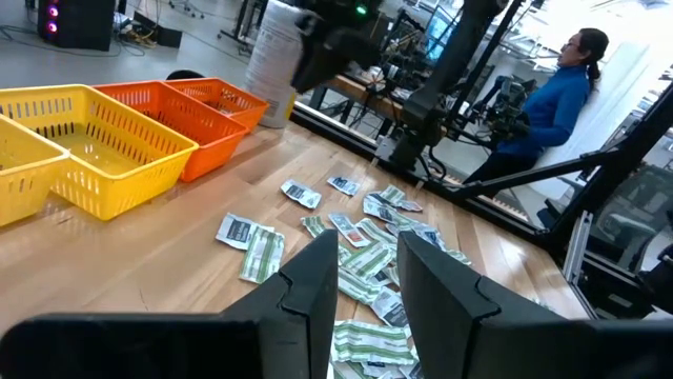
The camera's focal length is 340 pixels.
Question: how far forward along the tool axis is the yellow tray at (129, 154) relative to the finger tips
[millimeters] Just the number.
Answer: 274

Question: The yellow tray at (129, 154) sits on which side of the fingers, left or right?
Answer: left

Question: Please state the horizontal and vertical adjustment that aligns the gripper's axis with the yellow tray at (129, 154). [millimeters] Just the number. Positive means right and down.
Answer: (-245, 33)

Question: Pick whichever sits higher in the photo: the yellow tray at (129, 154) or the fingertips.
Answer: the yellow tray at (129, 154)

